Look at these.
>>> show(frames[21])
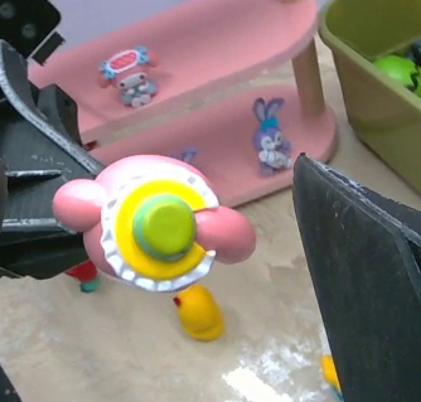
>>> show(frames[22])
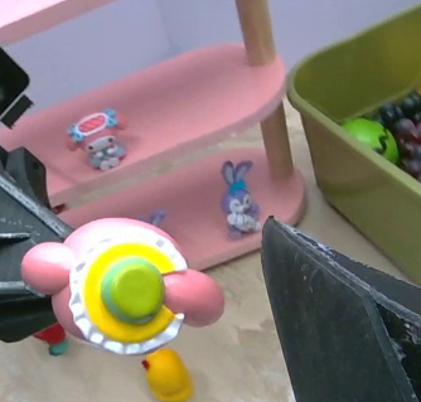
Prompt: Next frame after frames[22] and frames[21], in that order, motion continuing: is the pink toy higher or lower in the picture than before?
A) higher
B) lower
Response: A) higher

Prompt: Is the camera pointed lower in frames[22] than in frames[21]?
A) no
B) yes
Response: A) no

